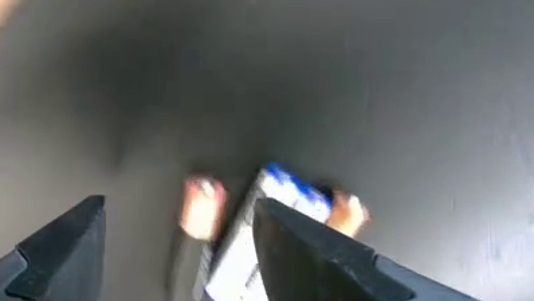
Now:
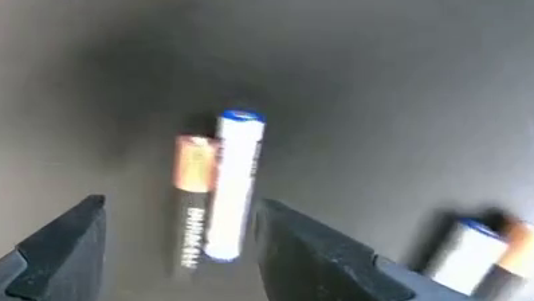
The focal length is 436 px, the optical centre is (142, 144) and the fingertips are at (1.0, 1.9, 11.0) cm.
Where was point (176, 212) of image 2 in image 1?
[179, 254]
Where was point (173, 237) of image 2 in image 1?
[174, 277]
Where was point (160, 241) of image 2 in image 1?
[161, 277]
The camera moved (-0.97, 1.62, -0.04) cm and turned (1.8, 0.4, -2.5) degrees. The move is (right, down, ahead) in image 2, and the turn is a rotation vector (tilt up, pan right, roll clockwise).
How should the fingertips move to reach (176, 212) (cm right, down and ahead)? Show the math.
Same point in image 1: (179, 254)
Lens distortion: small
Without the rotation = (179, 254) rotated by (-1.8, -0.4, 2.5) degrees = (171, 270)
Disparity in y = 270 - 212 = 58 px
Pixels from centre = 270 - 144 = 126 px
Depth = (focal length * move down - pixels from centre * move ahead) / disparity = (436 * 1.62 - 126 * (-0.04)) / 58 = (706.32 - (-5.04)) / 58 = 711.36 / 58 = 12.3 cm
Right of the camera = (x - centre x) * depth / focal length = (176 - 142) * 12.3 / 436 = 1.0 cm
Down from the camera = (y - centre y) * depth / focal length = (212 - 144) * 12.3 / 436 = 1.9 cm
From the fingertips = (right, down, depth) - fingertips = (1.0, 1.9, 12.3) - (1.0, 1.9, 11.0) = (0.0, 0.0, 1.3) cm
Would closing now pinch that exact spot? maybe
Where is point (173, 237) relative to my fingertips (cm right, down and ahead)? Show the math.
Same point in image 1: (174, 277)
Lens distortion: small
Without the rotation = (174, 277) rotated by (-1.8, -0.4, 2.5) degrees = (165, 293)
Disparity in y = 293 - 237 = 56 px
Pixels from centre = 293 - 144 = 149 px
Depth = (focal length * move down - pixels from centre * move ahead) / disparity = (436 * 1.62 - 149 * (-0.04)) / 56 = (706.32 - (-5.96)) / 56 = 712.28 / 56 = 12.7 cm
Right of the camera = (x - centre x) * depth / focal length = (173 - 142) * 12.7 / 436 = 0.9 cm
Down from the camera = (y - centre y) * depth / focal length = (237 - 144) * 12.7 / 436 = 2.7 cm
From the fingertips = (right, down, depth) - fingertips = (0.9, 2.7, 12.7) - (1.0, 1.9, 11.0) = (-0.1, 0.8, 1.7) cm
Would closing now pinch that exact spot? maybe
